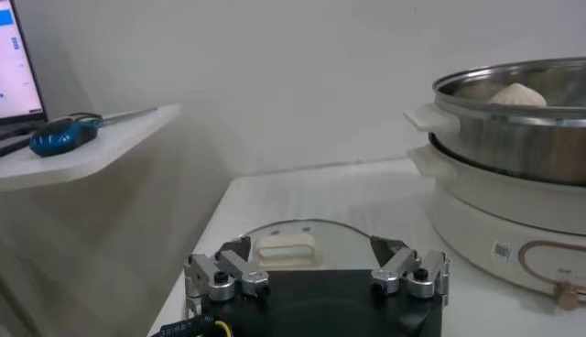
Weighing pixel (396, 125) against the steamer at pixel (513, 129) for camera distance, the nearer is the steamer at pixel (513, 129).
Of the two, pixel (461, 236) and pixel (558, 38), the one nearest the camera is pixel (461, 236).
Pixel (283, 87) appears at a camera distance of 67.4 centimetres.
Pixel (461, 236) and the steamer at pixel (513, 129) sit about 16.1 centimetres from each other.
Pixel (232, 25) sits 62.2 centimetres from the camera.
